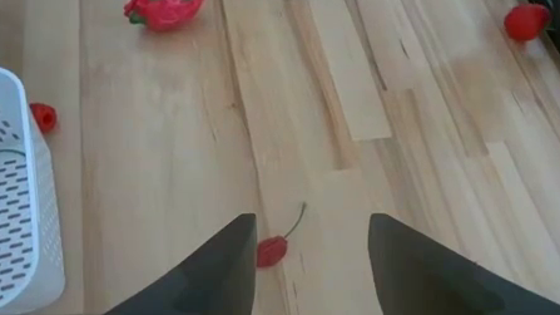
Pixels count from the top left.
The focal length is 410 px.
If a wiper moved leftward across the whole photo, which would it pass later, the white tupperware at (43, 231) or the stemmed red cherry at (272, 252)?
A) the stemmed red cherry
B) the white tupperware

B

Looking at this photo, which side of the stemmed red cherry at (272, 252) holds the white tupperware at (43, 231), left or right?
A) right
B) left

B

